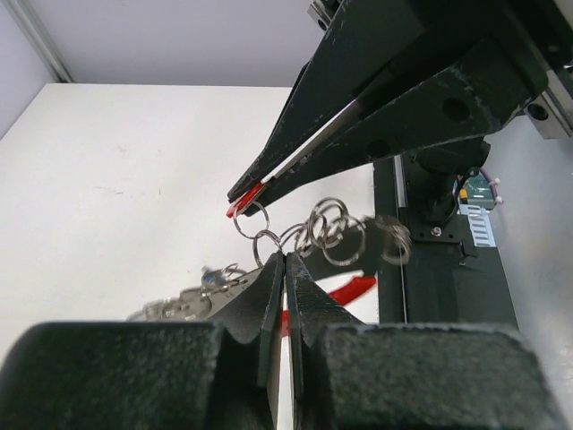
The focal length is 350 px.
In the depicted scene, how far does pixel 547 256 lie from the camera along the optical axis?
472 mm

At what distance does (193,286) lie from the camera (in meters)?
0.472

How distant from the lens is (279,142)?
14.1 centimetres

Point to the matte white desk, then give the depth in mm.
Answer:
(116, 179), 587 mm

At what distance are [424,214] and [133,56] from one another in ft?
2.200

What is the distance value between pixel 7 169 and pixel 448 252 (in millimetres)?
737

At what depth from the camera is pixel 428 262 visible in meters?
0.473

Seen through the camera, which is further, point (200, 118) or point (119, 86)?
point (119, 86)

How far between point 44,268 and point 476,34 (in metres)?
0.578

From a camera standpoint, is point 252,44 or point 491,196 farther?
point 252,44

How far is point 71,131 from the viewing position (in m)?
0.662

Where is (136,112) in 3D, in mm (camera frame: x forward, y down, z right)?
(685, -212, -298)

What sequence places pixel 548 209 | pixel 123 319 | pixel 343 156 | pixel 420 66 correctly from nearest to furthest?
pixel 420 66 → pixel 343 156 → pixel 123 319 → pixel 548 209

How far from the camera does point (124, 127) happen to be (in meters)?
0.660

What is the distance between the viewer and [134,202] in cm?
55.8

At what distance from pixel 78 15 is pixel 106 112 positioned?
0.196 meters

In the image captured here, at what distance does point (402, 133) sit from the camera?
0.114 m

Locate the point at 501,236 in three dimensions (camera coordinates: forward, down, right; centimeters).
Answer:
(49.4, 2.3, 30.2)
